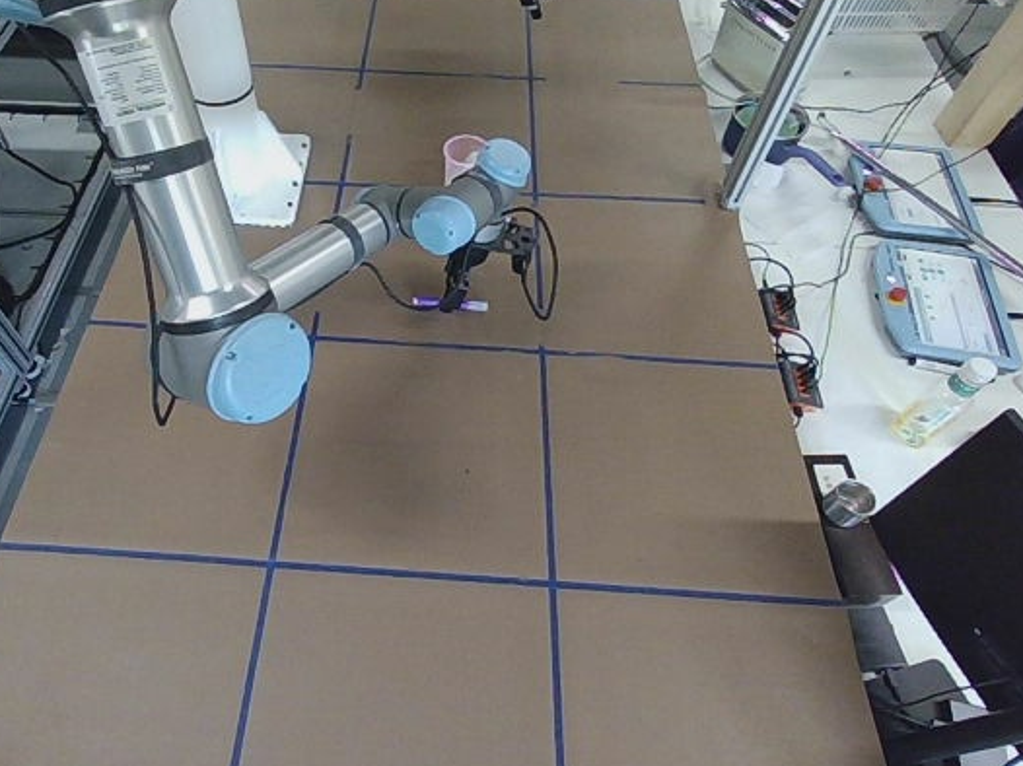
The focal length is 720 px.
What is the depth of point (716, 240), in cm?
139.6
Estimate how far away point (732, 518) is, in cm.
106.1
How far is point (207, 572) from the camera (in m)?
1.016
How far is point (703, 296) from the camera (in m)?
1.308
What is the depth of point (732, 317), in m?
1.281
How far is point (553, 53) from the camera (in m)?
1.769
